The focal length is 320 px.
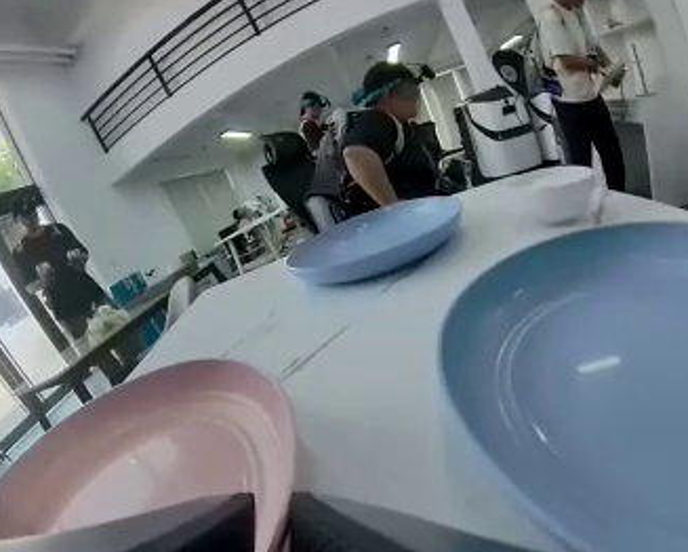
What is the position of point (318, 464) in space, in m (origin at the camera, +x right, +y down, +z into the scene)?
(-0.011, 0.103, 0.156)

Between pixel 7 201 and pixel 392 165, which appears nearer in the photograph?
pixel 392 165

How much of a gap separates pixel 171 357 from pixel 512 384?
0.37m

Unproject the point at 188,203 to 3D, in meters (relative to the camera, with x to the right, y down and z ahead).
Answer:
(-3.175, -1.637, 6.219)

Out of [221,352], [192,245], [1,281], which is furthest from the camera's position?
[192,245]

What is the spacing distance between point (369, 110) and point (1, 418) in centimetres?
437.5

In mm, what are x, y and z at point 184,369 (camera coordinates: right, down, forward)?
(-95, 54, 168)

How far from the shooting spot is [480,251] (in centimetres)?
33.0

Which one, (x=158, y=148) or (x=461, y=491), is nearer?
(x=461, y=491)

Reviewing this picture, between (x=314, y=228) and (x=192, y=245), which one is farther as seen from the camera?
(x=192, y=245)

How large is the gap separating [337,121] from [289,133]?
0.30 metres

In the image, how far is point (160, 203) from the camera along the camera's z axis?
541.8 centimetres

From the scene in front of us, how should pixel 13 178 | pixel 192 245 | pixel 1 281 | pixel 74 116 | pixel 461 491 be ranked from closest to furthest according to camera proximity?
1. pixel 461 491
2. pixel 1 281
3. pixel 13 178
4. pixel 74 116
5. pixel 192 245

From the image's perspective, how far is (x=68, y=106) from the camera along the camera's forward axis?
3.87m

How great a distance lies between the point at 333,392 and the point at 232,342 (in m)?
0.17

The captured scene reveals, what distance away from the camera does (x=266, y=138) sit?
1382 millimetres

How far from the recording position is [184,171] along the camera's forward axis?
20.622ft

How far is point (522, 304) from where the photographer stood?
221 mm

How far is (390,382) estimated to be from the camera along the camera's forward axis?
20.0cm

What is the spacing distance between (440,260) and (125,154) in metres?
5.60

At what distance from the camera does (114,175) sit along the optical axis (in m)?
4.41

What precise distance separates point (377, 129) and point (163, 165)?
5.87 meters

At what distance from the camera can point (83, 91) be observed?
13.241 feet
